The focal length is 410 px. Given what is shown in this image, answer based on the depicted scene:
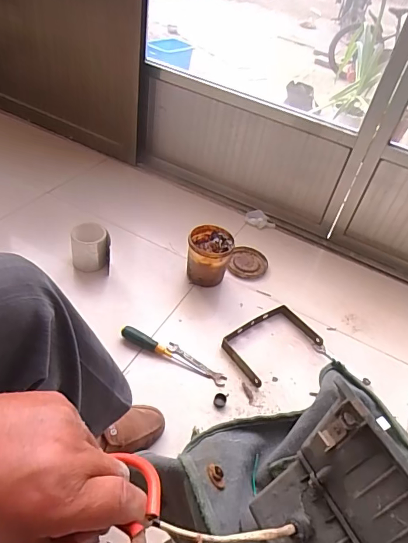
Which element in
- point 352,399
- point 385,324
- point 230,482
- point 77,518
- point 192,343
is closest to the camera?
point 77,518

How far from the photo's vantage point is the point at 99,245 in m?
1.09

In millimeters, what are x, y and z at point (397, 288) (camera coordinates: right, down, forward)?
(565, 49, 1200)

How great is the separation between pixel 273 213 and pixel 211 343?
60.9 cm

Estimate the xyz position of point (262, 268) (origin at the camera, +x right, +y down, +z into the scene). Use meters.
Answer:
(0.170, -0.009, 1.193)

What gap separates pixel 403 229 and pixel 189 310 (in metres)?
0.68

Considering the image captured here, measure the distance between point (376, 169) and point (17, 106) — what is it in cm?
150.5

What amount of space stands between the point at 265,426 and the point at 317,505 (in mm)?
153

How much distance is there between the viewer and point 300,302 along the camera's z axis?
1.13 m

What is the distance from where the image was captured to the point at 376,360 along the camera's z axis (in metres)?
1.01

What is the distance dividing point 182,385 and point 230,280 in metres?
0.35

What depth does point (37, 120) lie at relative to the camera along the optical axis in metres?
1.76

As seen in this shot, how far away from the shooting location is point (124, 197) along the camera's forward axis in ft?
4.89

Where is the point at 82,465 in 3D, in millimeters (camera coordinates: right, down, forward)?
(-67, 107, 234)

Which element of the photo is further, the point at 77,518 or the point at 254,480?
the point at 254,480

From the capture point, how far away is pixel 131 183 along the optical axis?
1.54 metres

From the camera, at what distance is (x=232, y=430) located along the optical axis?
0.55 meters

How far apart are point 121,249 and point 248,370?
546 millimetres

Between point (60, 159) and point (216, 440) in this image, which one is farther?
point (60, 159)

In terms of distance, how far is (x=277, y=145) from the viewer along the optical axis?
4.086ft

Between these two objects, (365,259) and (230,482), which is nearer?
(230,482)

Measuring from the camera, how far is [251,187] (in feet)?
4.75

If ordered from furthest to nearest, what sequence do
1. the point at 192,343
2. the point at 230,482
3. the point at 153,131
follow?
the point at 153,131, the point at 192,343, the point at 230,482
